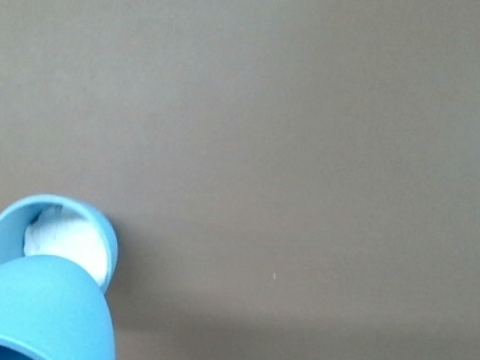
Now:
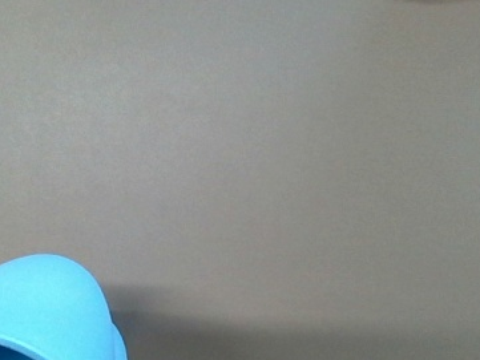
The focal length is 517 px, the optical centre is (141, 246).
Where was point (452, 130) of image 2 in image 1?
[412, 52]
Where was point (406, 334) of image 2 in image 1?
[365, 237]
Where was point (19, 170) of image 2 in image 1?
[22, 89]
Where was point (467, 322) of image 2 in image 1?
[421, 226]
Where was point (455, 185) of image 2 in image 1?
[413, 102]
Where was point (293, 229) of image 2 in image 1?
[266, 142]
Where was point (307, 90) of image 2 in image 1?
[281, 15]
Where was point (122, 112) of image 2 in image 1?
[115, 35]
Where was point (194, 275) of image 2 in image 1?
[178, 183]
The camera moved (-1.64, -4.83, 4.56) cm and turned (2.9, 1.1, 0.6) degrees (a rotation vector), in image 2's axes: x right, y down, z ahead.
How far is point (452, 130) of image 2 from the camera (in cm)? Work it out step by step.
In image 1: (412, 52)
Lens distortion: small
With the camera's turn undone = (412, 52) rotated by (-2.9, -1.1, -0.6) degrees = (393, 80)
Shift in x = 393 - 452 = -59 px
Pixels from centre = 393 - 141 = 252 px
Depth = (focal length · move right - pixels from centre · move ahead) / shift = (517 · (-1.64) - 252 · 4.56) / (-59) = (-847.88 - 1149.12) / (-59) = -1997 / (-59) = 33.8 cm
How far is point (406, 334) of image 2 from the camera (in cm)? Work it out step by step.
In image 1: (365, 237)
Lens distortion: small
With the camera's turn undone = (365, 237) rotated by (-2.9, -1.1, -0.6) degrees = (353, 261)
Shift in y = 261 - 334 = -73 px
Pixels from centre = 261 - 246 = 15 px
Depth = (focal length · move down - pixels from centre · move ahead) / shift = (517 · (-4.83) - 15 · 4.56) / (-73) = (-2497.11 - 68.4) / (-73) = -2565.51 / (-73) = 35.1 cm
